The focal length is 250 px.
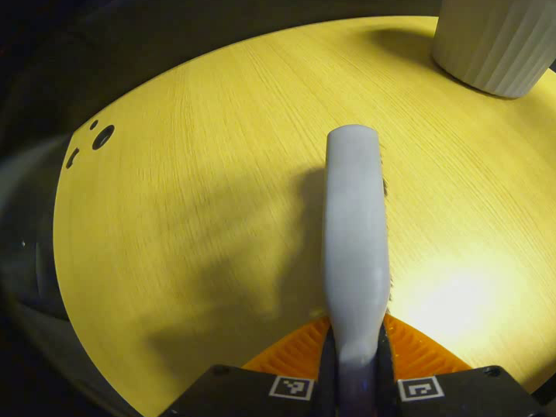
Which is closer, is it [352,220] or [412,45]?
[352,220]

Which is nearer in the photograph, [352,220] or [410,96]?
[352,220]

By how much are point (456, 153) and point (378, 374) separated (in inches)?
8.93

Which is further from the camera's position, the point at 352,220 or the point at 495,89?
the point at 495,89

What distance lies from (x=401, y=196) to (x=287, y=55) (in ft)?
0.924

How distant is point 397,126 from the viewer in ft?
0.703

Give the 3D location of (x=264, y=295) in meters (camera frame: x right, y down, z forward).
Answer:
(-0.014, 0.075, 0.180)

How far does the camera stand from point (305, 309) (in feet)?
0.555

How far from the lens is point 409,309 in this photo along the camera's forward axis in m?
0.152

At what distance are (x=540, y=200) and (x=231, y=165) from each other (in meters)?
0.323

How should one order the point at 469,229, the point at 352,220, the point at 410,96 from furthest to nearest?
the point at 410,96, the point at 469,229, the point at 352,220

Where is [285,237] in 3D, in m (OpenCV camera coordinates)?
(0.006, 0.026, 0.194)

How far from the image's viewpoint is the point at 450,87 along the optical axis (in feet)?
0.733

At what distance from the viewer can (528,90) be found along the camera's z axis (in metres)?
0.165

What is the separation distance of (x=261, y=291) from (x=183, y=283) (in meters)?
0.074

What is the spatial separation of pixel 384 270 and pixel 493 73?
30.4 cm

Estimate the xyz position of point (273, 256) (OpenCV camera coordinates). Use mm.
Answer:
(-5, 42, 191)

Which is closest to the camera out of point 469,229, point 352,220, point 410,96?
point 352,220

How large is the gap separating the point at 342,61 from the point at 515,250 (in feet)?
1.078

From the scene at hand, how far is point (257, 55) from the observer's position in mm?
310

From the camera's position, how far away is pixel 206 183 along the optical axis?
0.762 ft

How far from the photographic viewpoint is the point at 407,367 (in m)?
0.073

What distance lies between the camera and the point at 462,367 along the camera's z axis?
60 millimetres
